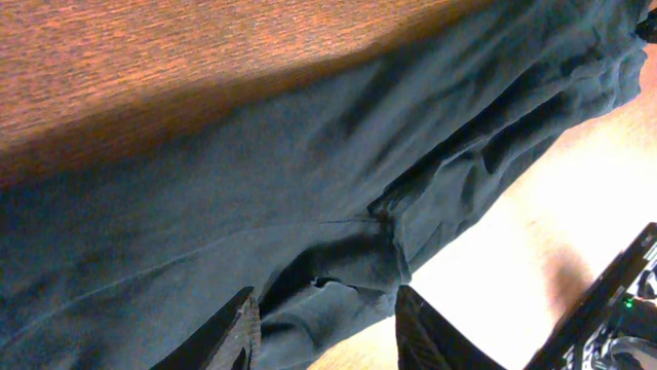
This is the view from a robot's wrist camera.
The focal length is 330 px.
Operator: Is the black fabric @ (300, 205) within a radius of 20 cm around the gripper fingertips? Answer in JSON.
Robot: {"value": true}
